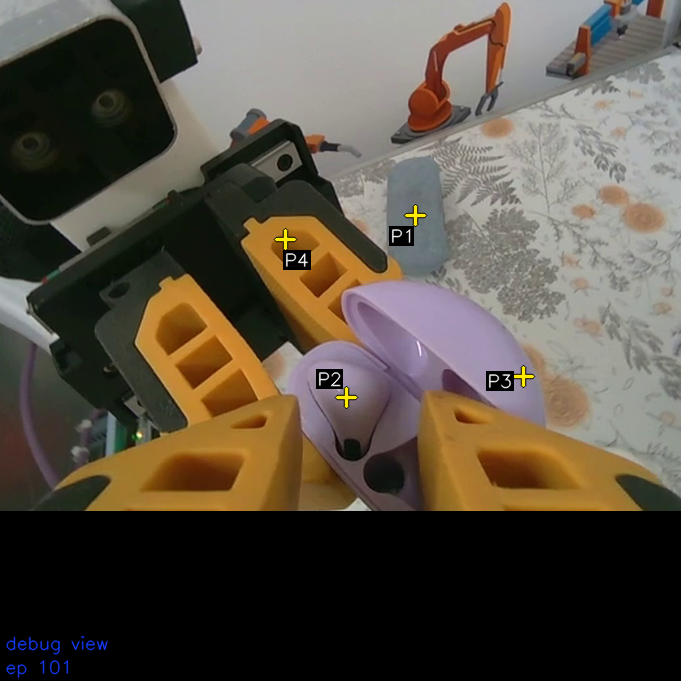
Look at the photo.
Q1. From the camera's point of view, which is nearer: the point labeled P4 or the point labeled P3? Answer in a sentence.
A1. The point labeled P3 sits closer.

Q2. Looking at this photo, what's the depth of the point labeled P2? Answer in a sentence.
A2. It's roughly 9.7 centimetres from the lens.

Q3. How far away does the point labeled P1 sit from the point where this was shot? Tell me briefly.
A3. 53.7 centimetres.

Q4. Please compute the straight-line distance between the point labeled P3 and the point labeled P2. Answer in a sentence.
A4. That's roughly 3.2 centimetres.

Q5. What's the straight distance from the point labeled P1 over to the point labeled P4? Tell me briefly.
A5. Approximately 41.4 centimetres.

